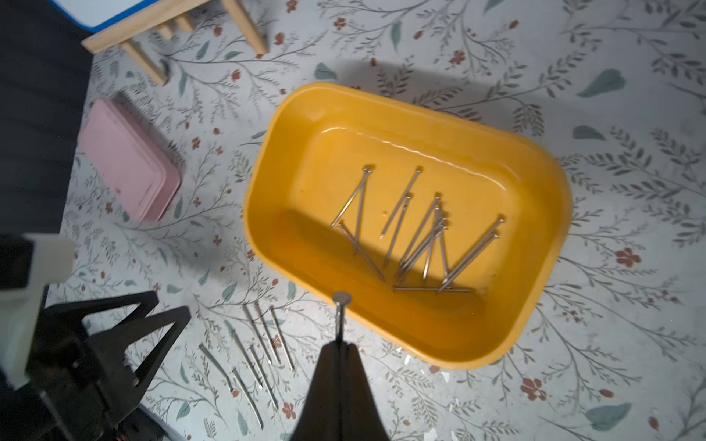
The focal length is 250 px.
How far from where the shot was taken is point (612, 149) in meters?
0.205

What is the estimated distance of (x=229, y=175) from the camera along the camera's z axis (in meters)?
0.338

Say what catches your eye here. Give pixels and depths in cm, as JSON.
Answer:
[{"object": "smooth mustard-yellow plastic tub", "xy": [527, 214], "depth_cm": 21.1}, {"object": "matte floral-print worktop", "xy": [612, 305], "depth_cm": 20.2}]

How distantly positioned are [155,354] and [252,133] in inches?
9.72

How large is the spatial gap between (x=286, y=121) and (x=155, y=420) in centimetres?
44.4

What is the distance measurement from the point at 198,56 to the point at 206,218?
224 mm

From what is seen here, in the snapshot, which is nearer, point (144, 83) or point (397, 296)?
point (397, 296)

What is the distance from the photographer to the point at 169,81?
0.383m

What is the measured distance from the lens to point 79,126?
454 mm

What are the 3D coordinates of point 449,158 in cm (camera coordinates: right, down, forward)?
(10.3, -5.2, 24.0)

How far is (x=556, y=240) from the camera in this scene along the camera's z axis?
0.160 meters

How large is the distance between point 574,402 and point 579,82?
254mm

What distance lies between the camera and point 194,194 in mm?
357

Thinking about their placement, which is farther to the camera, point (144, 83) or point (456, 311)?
point (144, 83)

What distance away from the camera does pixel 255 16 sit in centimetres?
33.2

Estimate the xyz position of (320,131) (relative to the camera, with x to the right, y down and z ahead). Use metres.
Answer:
(-0.026, -0.090, 0.283)

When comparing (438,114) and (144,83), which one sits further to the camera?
(144,83)

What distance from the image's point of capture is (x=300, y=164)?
0.288 meters
